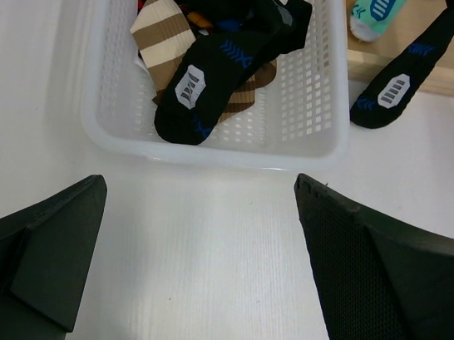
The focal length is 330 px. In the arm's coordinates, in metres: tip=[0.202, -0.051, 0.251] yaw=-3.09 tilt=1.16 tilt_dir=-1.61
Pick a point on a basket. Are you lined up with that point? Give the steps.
Basket: pixel (294, 128)
Spot straight below the gripper: (154, 213)
Error right in the image ≈ 0.161 m
Error up in the image ≈ 0.102 m
Image right, in the arm's axes = (cos(yaw), sin(yaw)) = (cos(-3.09), sin(-3.09)) = (-0.999, -0.052)
Image up, in the arm's axes = (-sin(yaw), cos(yaw)) = (0.052, -0.999)
Move = error right × image right + error up × image up = 0.161 × (-0.999, -0.052) + 0.102 × (0.052, -0.999) = (-0.156, -0.110) m
New position = tip + move = (0.202, -0.051) + (-0.156, -0.110) = (0.046, -0.161) m
Length of the move = √((-0.156)² + (-0.110)²) = 0.191 m
Lined up (within 0.02 m)? 0.191 ≥ 0.02, so no
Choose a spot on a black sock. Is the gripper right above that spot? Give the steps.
Black sock: pixel (383, 101)
Spot straight below the gripper: (154, 213)
Error right in the image ≈ 0.296 m
Error up in the image ≈ 0.150 m
Image right, in the arm's axes = (cos(yaw), sin(yaw)) = (cos(-3.09), sin(-3.09)) = (-0.999, -0.052)
Image up, in the arm's axes = (-sin(yaw), cos(yaw)) = (0.052, -0.999)
Move = error right × image right + error up × image up = 0.296 × (-0.999, -0.052) + 0.150 × (0.052, -0.999) = (-0.288, -0.165) m
New position = tip + move = (0.202, -0.051) + (-0.288, -0.165) = (-0.086, -0.216) m
Length of the move = √((-0.288)² + (-0.165)²) = 0.332 m
Lined up (within 0.02 m)? 0.332 ≥ 0.02, so no
